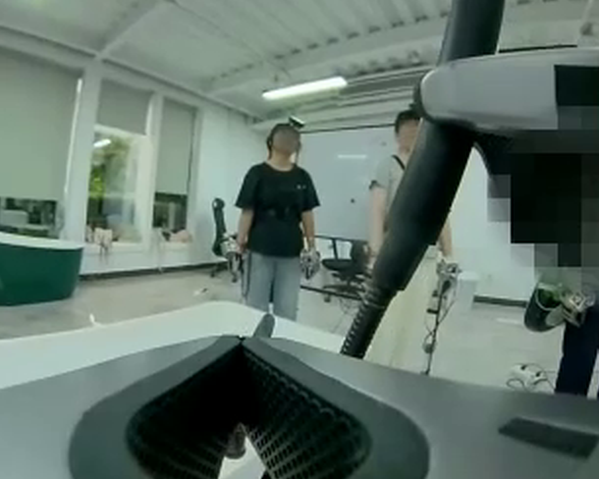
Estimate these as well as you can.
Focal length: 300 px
Measured from the camera, the farther of the spot at <213, 189> and the spot at <258, 201> is the spot at <213, 189>.
Measured from the camera, the farther of the spot at <224, 61> and the spot at <38, 156> is the spot at <224, 61>.
Measured from the camera, the farther of the spot at <474, 326> and the spot at <222, 203> is the spot at <222, 203>.
The Euclidean distance from the spot at <38, 156> to the spot at <63, 287> measures 1.52 meters.
